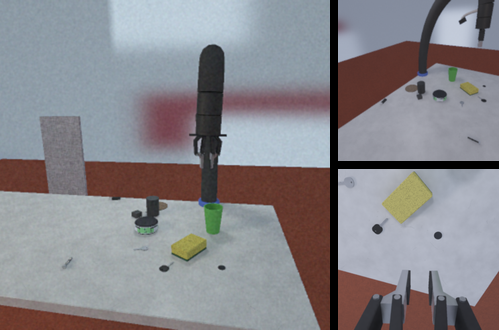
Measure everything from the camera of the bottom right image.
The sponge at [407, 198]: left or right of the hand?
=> Hmm, left.
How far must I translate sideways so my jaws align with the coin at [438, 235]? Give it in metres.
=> Close to 0.045m to the right.
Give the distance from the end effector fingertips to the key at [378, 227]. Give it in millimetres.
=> It's 305mm.
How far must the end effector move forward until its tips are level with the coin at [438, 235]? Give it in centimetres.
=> Close to 27.4cm.
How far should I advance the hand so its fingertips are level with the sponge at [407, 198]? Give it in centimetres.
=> It's 24.3cm.
